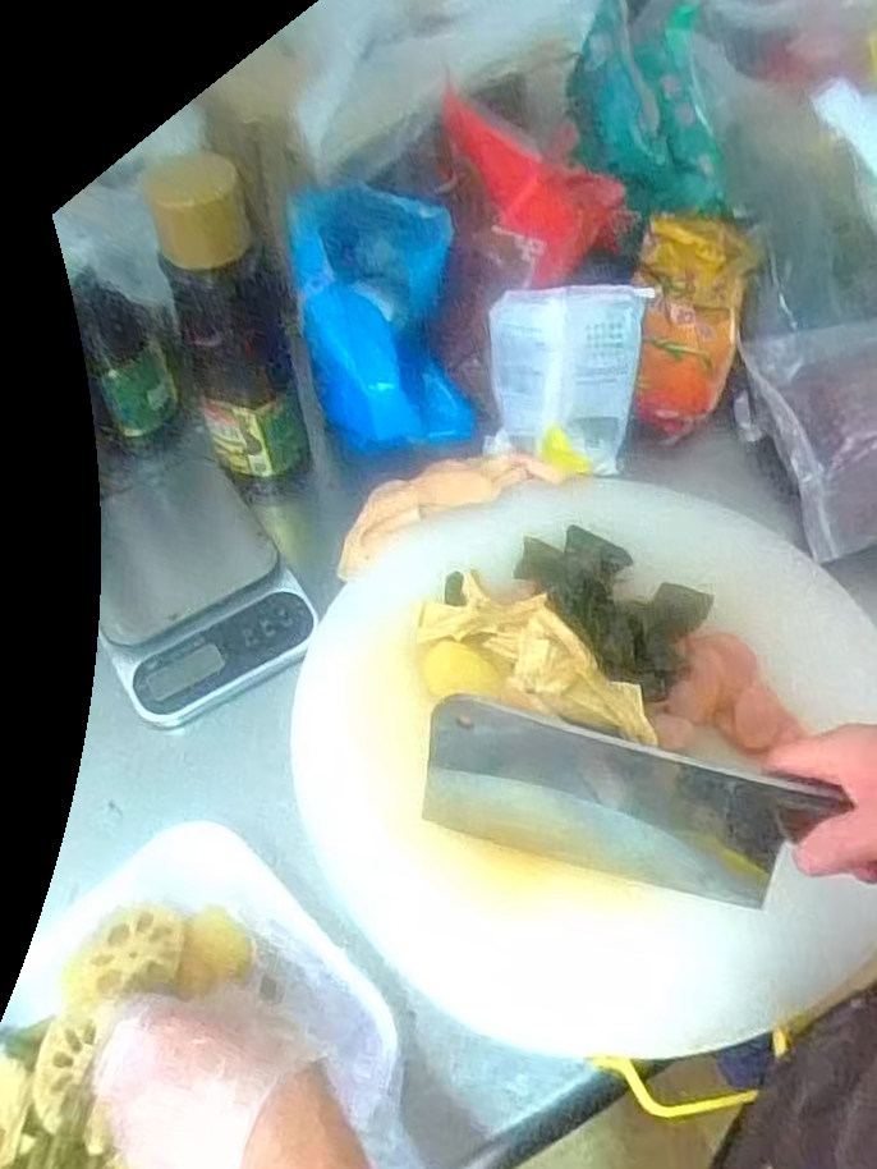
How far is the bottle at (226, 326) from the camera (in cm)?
66.1
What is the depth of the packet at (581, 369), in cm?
75.2
